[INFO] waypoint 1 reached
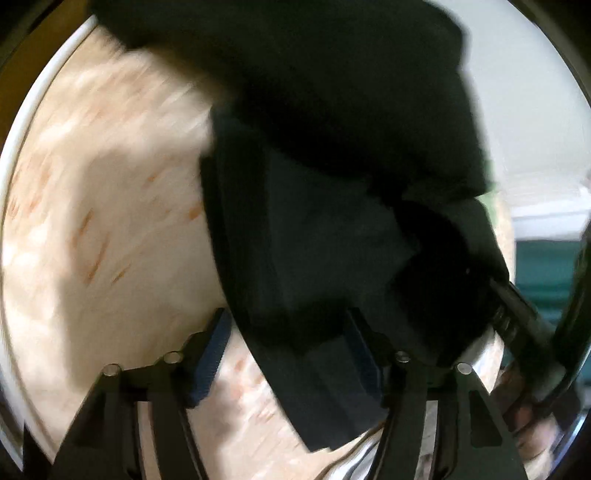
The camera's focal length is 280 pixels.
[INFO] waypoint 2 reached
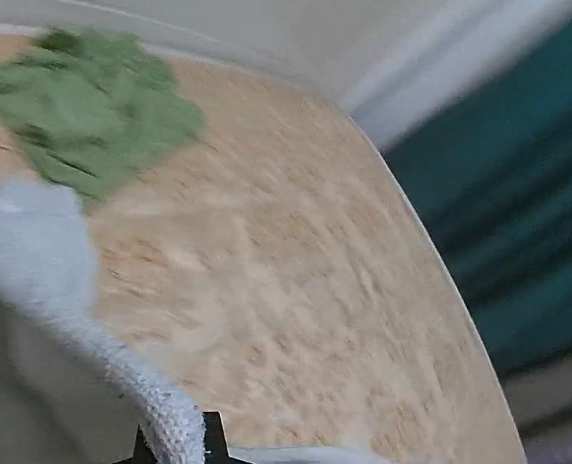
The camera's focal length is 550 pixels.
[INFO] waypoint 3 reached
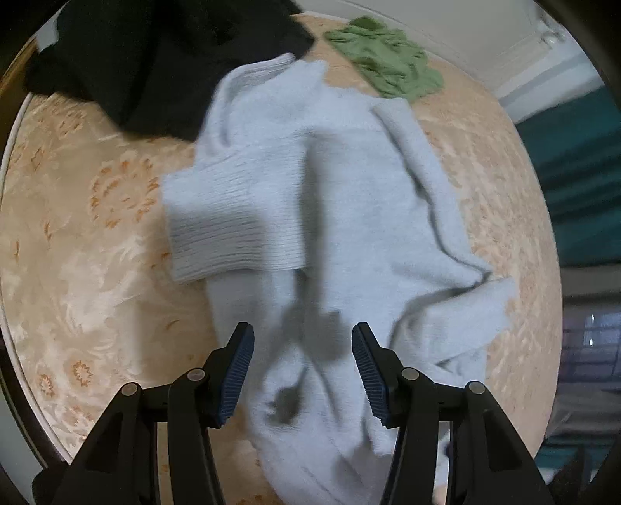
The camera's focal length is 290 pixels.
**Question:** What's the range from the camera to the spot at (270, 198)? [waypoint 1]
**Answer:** 12.5 cm

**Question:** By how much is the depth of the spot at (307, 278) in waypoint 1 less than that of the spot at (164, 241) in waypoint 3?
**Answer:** 5.1 cm

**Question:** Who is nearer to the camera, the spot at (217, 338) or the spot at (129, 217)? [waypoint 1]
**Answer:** the spot at (217, 338)

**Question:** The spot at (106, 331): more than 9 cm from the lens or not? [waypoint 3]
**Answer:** yes

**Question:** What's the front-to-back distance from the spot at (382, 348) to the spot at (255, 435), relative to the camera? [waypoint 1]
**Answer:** 6.1 cm

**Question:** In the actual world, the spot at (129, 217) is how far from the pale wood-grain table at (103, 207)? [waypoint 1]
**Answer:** 1.7 cm

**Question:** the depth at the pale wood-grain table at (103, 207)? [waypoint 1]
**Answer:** 11.0 cm

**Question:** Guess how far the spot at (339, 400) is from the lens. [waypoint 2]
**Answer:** 48.9 cm

